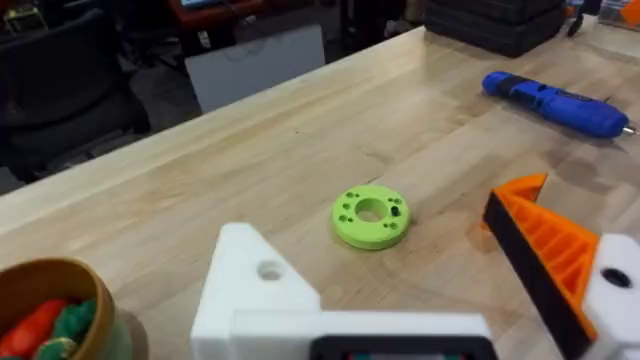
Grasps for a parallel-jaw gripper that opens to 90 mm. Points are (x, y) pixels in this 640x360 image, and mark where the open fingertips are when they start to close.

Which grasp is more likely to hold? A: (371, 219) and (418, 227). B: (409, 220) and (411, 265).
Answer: A

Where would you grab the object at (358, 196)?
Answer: [[371, 219], [417, 222]]

